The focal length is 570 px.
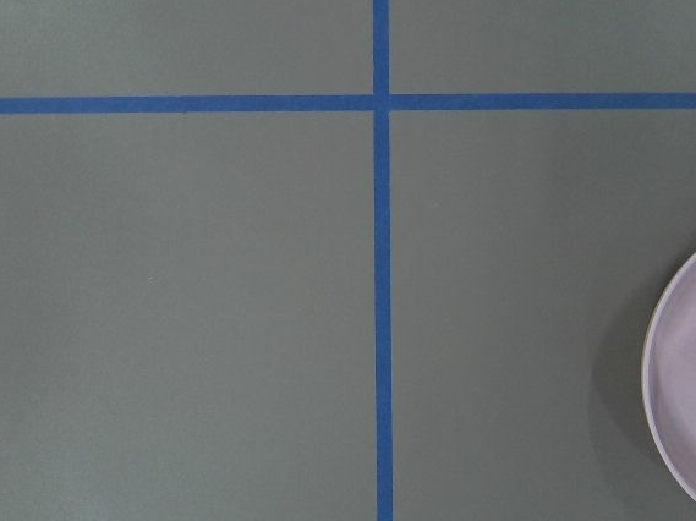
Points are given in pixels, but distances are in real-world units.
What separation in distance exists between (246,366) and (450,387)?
0.132 meters

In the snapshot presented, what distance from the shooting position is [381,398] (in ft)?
1.195

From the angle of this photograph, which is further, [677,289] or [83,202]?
[83,202]

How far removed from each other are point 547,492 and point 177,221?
0.294 metres

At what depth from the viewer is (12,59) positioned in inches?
14.38

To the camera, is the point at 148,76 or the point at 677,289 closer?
the point at 677,289

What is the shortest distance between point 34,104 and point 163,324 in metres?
0.162

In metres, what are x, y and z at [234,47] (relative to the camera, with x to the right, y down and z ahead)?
(-0.072, -0.135, 0.361)

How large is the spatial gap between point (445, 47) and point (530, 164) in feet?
0.301

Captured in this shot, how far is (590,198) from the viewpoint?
1.173 feet

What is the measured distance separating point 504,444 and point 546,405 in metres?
0.037

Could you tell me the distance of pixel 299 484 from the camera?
36.7 centimetres

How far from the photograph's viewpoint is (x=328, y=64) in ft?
1.180

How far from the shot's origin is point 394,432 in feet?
1.196

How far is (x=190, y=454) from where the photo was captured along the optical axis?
36.8 cm

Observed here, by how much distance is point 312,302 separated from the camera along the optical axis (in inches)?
14.32

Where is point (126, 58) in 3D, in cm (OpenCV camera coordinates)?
(-14.0, -12.8, 36.3)

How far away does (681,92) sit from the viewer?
0.354 m

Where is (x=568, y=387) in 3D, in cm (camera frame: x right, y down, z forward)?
(14.1, 8.1, 36.1)

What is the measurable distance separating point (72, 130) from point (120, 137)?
0.101ft
